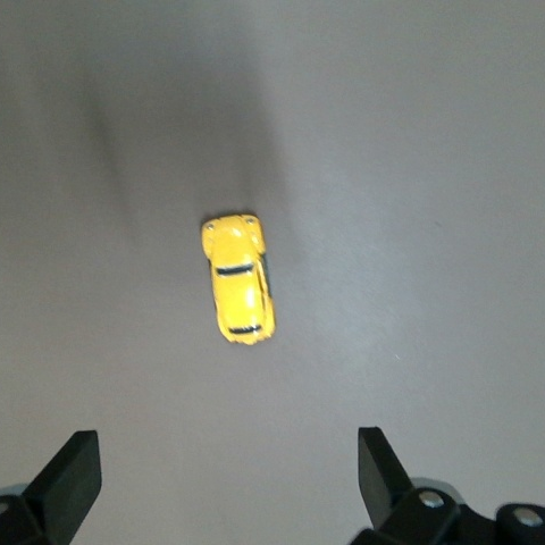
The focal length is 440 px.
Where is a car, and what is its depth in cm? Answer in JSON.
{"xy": [237, 278], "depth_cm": 32.1}
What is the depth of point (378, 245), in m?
0.35
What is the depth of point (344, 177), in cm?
33.8
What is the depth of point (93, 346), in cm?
37.6
